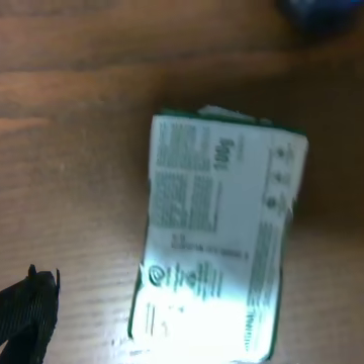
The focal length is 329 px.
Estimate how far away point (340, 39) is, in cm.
14.2
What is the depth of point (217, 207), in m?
0.12
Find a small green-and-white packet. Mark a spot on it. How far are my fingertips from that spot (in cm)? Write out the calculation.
Where the fingertips would meet: pixel (217, 301), depth ≈ 9.5 cm
Small green-and-white packet: pixel (216, 233), depth ≈ 11.6 cm
Ahead = object depth - fingertip depth = 11.6 - 9.5 = 2.1 cm
Right of the fingertips ≈ 0.0 cm
Down from the fingertips ≈ -1.6 cm
Straight-line distance = √(ahead² + right² + down²) = √(2.1² + 0.0² + (-1.6)²) = 2.6 cm
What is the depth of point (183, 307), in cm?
11.8
